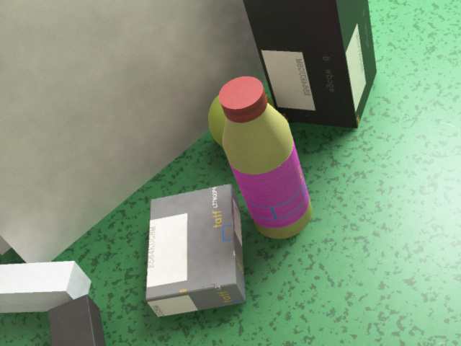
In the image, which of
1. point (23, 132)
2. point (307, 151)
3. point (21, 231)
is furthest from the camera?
point (307, 151)

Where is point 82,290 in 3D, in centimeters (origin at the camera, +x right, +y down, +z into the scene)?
(-11.8, 9.3, 51.9)

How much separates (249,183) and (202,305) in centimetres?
10.0

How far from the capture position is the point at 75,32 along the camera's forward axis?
1.538 ft

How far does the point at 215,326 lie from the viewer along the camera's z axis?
1.570 ft

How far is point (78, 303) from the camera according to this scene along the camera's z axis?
0.49 metres

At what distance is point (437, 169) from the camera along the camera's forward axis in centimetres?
51.5

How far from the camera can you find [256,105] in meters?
0.42

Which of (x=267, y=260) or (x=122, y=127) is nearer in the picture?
(x=267, y=260)

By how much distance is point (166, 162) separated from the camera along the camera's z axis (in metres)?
0.59

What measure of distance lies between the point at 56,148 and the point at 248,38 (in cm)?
19.8

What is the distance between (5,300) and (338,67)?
12.73 inches

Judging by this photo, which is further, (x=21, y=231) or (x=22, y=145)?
(x=21, y=231)

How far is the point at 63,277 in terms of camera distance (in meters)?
0.50

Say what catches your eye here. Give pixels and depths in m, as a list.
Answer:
- box [195,251]: 0.490 m

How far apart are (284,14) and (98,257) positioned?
250mm

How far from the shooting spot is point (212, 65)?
0.57 m

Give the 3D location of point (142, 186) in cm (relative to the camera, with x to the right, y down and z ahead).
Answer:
(-7.9, 1.2, 58.7)
